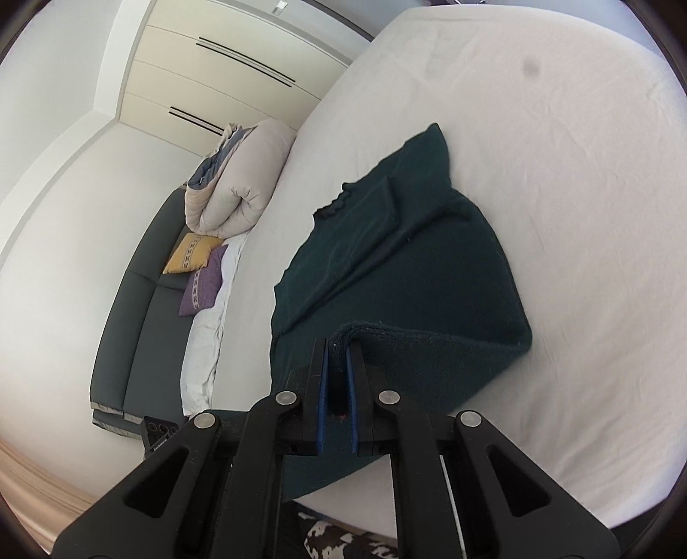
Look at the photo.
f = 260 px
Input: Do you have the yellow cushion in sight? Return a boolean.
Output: True
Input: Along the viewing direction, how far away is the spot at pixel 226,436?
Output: 0.06 m.
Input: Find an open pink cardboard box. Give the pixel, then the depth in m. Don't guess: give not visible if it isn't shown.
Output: not visible
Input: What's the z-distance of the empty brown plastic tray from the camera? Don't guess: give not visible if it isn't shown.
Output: not visible
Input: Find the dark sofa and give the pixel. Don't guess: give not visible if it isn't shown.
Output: 141,301
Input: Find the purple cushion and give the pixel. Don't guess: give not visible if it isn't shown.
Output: 203,284
